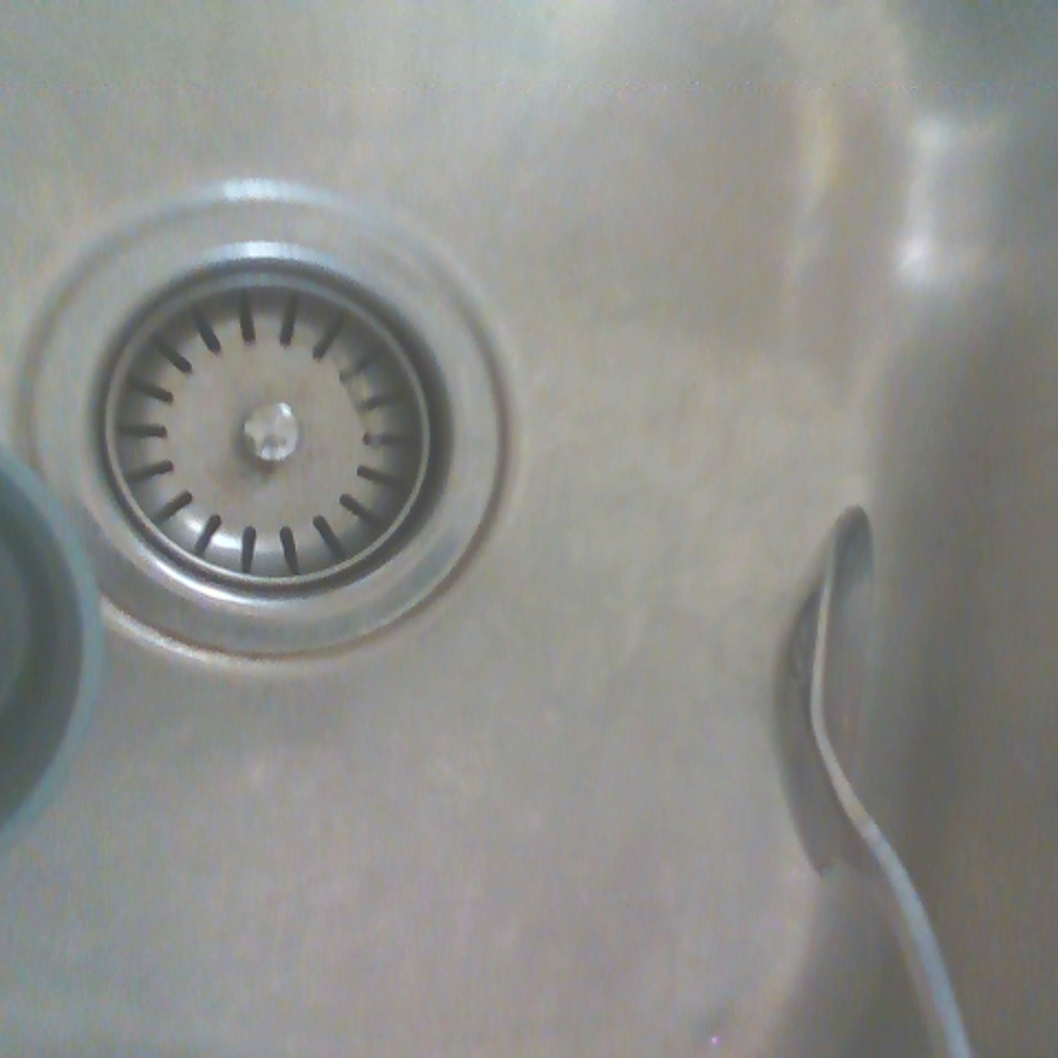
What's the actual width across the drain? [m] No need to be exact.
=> 0.11
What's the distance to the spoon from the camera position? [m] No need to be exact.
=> 0.36
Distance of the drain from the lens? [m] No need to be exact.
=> 0.34
